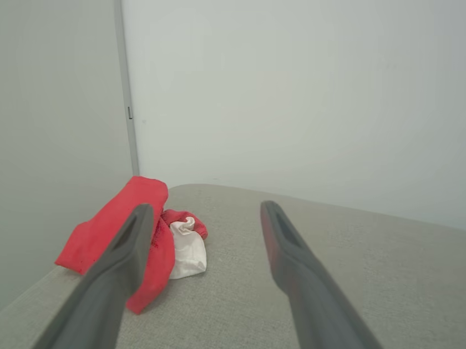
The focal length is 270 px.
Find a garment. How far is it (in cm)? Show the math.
Pixel: (190, 248)
Endpoints: (188, 216), (188, 276)
Apparent size = 276 - 216 = 60 px
Actual size ≈ 7.4 cm
Distance from the camera = focal length * actual size / apparent size = 270 * 7.4 / 60 = 33.3 cm
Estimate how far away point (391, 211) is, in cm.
64.8
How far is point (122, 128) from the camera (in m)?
0.810
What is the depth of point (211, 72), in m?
0.701
